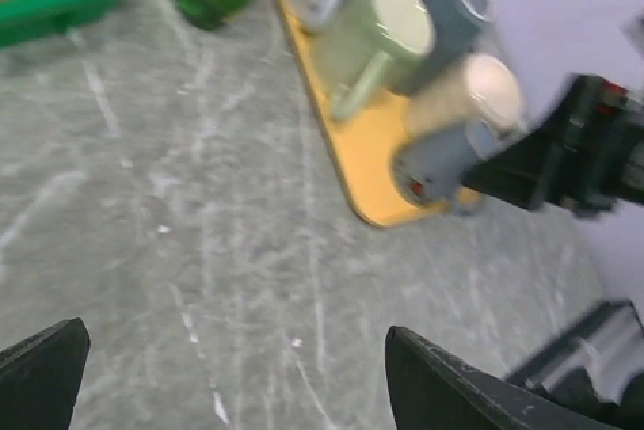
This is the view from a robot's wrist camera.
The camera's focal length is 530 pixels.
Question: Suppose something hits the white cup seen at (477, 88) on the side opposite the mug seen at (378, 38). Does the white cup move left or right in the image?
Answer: left

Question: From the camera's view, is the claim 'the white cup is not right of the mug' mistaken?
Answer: yes

